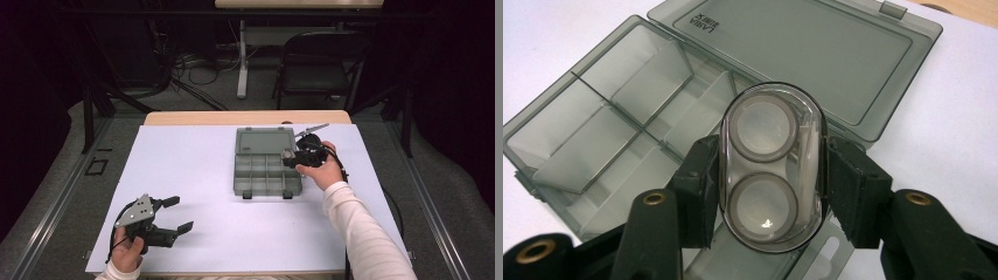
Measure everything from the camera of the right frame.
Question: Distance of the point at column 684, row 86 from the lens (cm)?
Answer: Approximately 21.2 cm.

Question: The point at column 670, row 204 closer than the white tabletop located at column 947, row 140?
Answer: Yes.

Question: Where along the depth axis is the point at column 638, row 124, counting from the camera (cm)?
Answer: Approximately 19.3 cm.

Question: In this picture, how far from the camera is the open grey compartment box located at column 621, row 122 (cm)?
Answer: Approximately 17.8 cm.

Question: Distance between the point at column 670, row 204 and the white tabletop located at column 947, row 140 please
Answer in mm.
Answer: Approximately 193 mm.

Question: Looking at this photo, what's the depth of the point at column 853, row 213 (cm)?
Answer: Approximately 6.9 cm.

